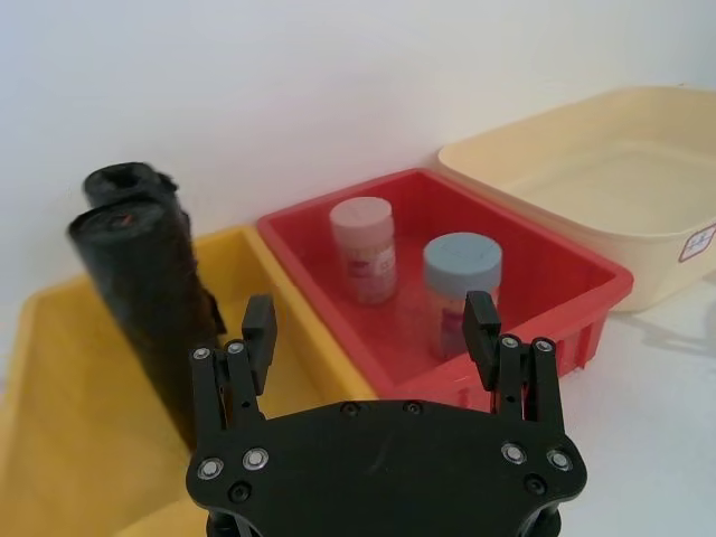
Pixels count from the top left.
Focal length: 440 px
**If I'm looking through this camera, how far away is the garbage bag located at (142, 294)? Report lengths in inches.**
7.9 in

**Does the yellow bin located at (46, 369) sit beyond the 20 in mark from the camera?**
no

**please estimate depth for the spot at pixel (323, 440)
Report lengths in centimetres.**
12.1 cm

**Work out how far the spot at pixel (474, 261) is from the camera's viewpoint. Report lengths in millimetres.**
280 mm

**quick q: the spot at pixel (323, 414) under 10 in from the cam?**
yes

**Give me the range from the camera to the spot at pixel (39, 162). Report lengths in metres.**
0.298 m

